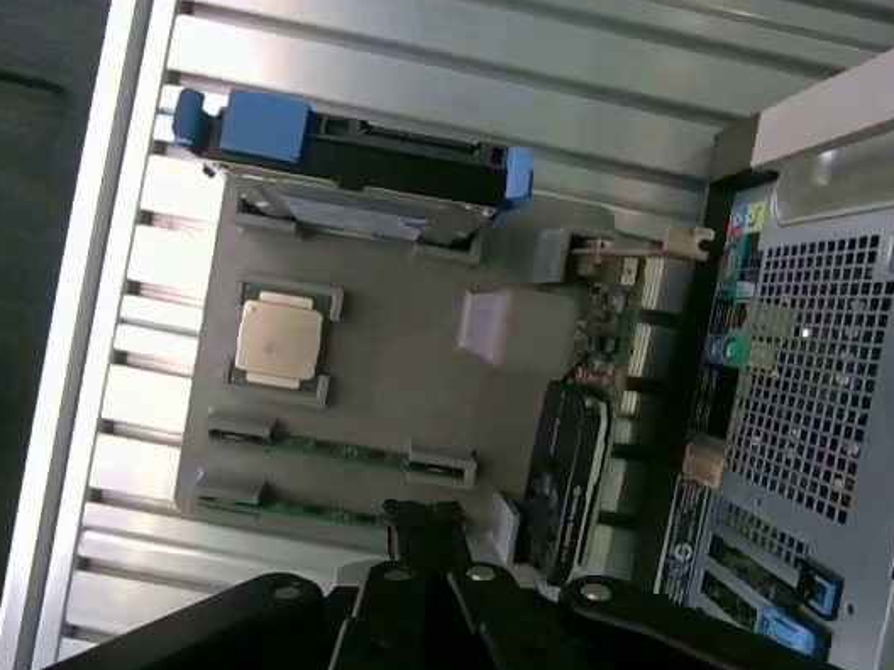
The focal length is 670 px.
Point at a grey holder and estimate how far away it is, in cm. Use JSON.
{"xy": [398, 361], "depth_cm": 37.0}
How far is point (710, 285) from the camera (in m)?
0.36
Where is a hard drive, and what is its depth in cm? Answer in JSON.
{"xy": [364, 168], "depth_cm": 22.1}
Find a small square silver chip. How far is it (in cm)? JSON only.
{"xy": [278, 340], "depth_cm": 35.4}
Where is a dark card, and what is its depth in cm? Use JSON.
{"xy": [566, 455], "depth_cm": 31.1}
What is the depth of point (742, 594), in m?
0.30
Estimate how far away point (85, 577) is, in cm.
37.8
